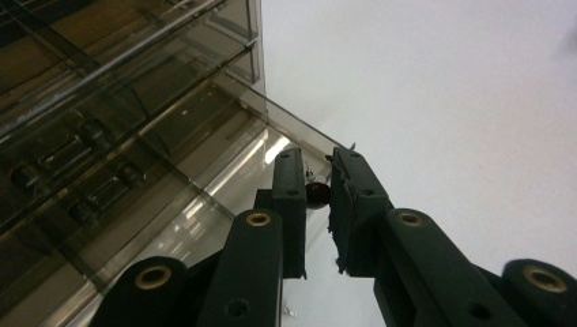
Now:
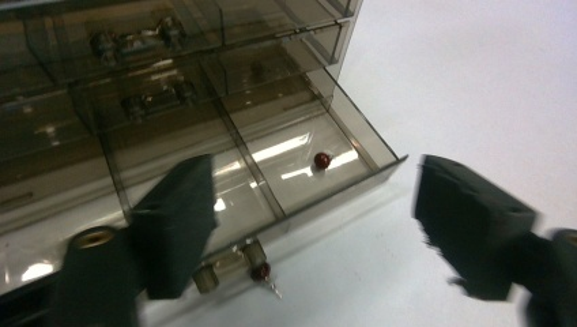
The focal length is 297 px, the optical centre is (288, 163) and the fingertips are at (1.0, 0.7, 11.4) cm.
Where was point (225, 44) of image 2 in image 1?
[149, 115]
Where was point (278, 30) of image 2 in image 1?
[202, 72]
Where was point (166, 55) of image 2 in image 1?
[97, 157]
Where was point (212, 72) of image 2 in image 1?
[150, 140]
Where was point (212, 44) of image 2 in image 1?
[138, 120]
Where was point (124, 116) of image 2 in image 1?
[78, 225]
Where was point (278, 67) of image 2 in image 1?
[211, 106]
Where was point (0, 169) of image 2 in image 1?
out of view
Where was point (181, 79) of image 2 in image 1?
[121, 164]
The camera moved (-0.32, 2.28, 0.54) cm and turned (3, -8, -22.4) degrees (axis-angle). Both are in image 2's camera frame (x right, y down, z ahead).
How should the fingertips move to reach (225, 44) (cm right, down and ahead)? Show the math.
Match in image 1: (149, 115)
Lens distortion: small
Corrected for the turn = (149, 115) rotated by (-3, 8, 22.4) degrees = (221, 94)
Shift in y = 94 - 44 = 50 px
Pixels from centre = 94 - 163 = -69 px
Depth = (focal length * move down - pixels from centre * move ahead) / shift = (297 * 2.28 - (-69) * 0.54) / 50 = (677.16 - (-37.26)) / 50 = 714.42 / 50 = 14.3 cm
Right of the camera = (x - centre x) * depth / focal length = (225 - 288) * 14.3 / 297 = -3.0 cm
Down from the camera = (y - centre y) * depth / focal length = (44 - 163) * 14.3 / 297 = -5.7 cm
Offset = (right, down, depth) - fingertips = (-3.0, -5.7, 14.3) - (1.0, 0.7, 11.4) = (-4.0, -6.4, 2.9) cm
Between the fingers? no
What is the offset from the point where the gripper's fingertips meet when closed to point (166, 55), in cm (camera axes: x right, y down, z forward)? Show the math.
Match in image 1: (97, 157)
Lens distortion: small
Corrected for the turn = (97, 157) rotated by (-3, 8, 22.4) degrees = (163, 113)
Shift in y = 113 - 55 = 58 px
Pixels from centre = 113 - 163 = -50 px
Depth = (focal length * move down - pixels from centre * move ahead) / shift = (297 * 2.28 - (-50) * 0.54) / 58 = (677.16 - (-27)) / 58 = 704.16 / 58 = 12.1 cm
Right of the camera = (x - centre x) * depth / focal length = (166 - 288) * 12.1 / 297 = -5.0 cm
Down from the camera = (y - centre y) * depth / focal length = (55 - 163) * 12.1 / 297 = -4.4 cm
Offset = (right, down, depth) - fingertips = (-5.0, -4.4, 12.1) - (1.0, 0.7, 11.4) = (-6.0, -5.1, 0.7) cm
Between the fingers? no
